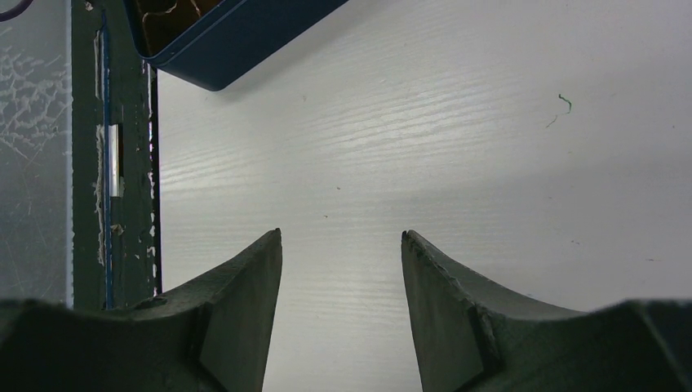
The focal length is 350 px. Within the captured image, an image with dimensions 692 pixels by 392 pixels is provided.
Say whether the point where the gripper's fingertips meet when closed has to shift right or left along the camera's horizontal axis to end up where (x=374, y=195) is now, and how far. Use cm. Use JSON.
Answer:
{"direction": "right", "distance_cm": 2.1}

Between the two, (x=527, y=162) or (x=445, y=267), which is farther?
(x=527, y=162)

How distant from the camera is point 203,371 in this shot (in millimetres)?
67

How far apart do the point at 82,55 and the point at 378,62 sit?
0.32m

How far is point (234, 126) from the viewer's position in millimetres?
274

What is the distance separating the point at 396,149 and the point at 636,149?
0.394 feet

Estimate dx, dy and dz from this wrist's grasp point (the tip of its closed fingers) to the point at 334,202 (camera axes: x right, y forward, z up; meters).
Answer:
(-0.005, 0.085, 0.014)

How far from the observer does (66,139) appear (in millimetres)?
361

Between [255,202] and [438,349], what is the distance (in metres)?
0.20

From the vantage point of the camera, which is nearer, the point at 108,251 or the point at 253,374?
the point at 253,374

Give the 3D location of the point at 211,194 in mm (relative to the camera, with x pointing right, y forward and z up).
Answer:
(-105, 280, 2)

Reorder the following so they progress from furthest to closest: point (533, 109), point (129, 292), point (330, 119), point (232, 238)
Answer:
1. point (129, 292)
2. point (232, 238)
3. point (330, 119)
4. point (533, 109)

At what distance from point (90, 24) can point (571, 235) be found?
1.492 feet

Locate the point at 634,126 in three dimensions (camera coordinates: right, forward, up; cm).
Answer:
(14.1, 17.0, 3.4)

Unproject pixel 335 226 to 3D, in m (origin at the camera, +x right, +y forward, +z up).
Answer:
(-0.006, 0.233, -0.019)

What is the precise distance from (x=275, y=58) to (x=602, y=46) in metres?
0.20

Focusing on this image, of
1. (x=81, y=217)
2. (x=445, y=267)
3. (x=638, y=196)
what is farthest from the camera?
(x=81, y=217)

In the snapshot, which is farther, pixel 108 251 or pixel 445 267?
pixel 108 251

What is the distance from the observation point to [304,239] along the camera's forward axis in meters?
0.24

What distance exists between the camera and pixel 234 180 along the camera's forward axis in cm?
27.1

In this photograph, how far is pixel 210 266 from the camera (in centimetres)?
27.6

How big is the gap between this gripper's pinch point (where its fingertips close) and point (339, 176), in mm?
90

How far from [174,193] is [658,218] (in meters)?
0.32

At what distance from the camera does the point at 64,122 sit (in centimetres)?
36.5

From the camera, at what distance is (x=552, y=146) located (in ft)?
0.60

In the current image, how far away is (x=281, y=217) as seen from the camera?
252mm

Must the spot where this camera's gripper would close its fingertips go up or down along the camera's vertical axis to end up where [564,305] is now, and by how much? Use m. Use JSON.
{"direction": "down", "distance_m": 0.038}
